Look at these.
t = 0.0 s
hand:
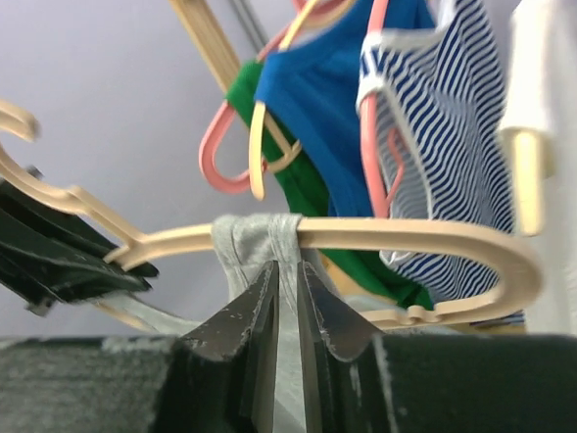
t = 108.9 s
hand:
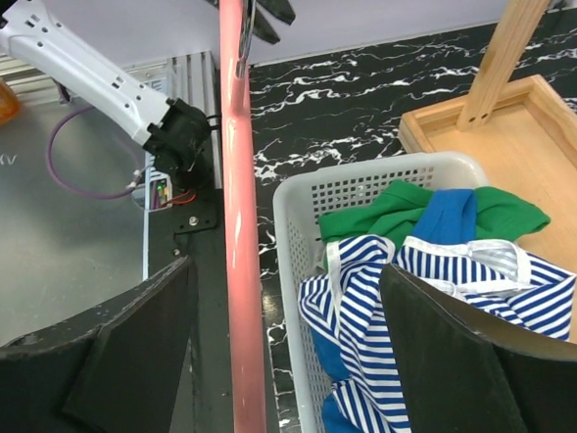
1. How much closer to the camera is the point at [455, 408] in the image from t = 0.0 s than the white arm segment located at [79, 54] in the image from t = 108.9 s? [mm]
426 millimeters
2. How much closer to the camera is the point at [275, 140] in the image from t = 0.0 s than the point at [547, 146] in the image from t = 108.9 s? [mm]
199 millimeters
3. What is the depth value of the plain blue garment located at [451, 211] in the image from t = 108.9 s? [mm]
439 millimeters
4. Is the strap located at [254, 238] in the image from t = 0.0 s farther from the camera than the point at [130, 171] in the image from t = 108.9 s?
nope
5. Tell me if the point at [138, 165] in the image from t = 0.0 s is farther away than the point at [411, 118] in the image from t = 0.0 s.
yep
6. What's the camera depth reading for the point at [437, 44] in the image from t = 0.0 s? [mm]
314 millimeters
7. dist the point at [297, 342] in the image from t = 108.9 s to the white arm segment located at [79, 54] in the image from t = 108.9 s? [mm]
420 millimeters
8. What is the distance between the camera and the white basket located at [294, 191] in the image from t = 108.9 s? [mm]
494 millimeters
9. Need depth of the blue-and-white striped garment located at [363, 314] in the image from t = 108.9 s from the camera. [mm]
332 millimeters
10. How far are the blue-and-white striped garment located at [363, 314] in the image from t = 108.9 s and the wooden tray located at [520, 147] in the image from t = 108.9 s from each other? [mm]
448 millimeters
